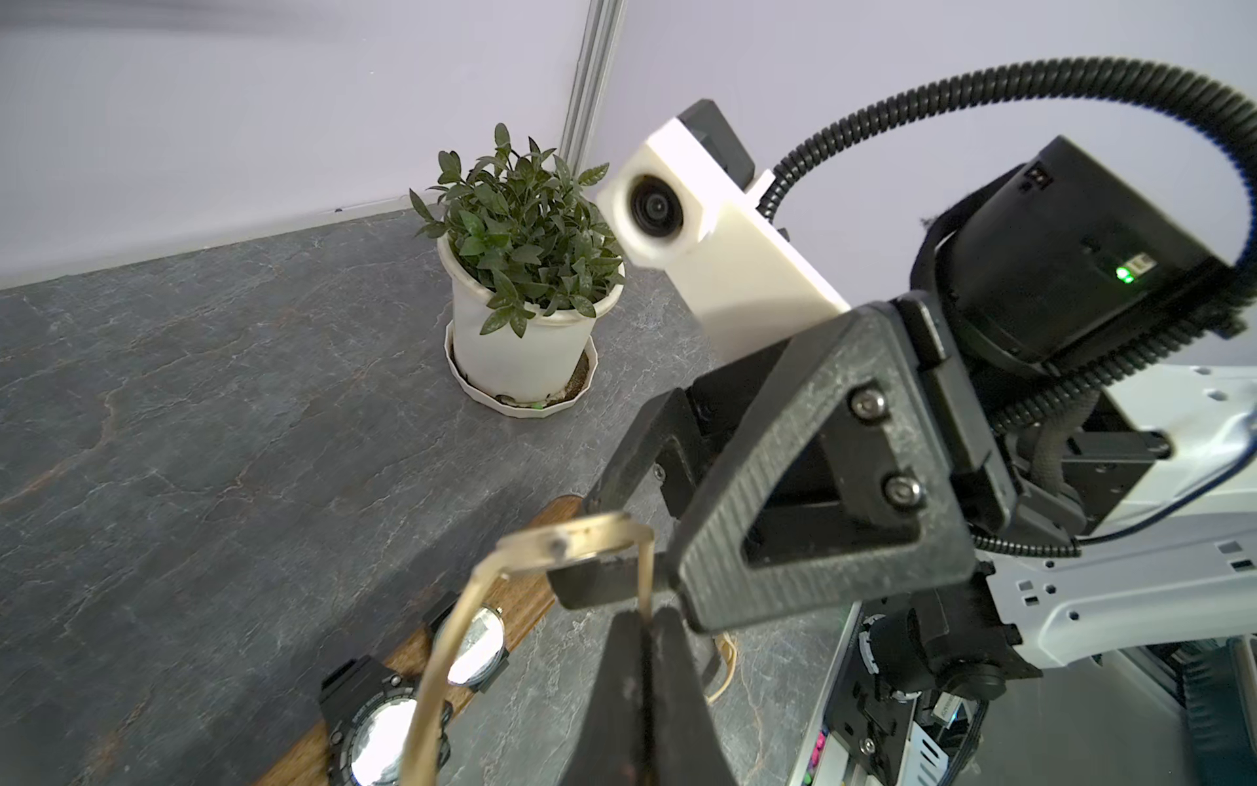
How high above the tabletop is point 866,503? 32.0 cm
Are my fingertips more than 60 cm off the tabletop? No
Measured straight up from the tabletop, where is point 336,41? 16.0 cm
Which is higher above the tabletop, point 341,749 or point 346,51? Point 346,51
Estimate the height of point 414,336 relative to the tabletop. 0.0 cm
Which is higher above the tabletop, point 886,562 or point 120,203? Point 886,562
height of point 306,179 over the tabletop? 2.9 cm
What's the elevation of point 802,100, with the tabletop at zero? 26.9 cm
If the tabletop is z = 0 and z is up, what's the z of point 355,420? 0.0 cm
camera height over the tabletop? 39.0 cm
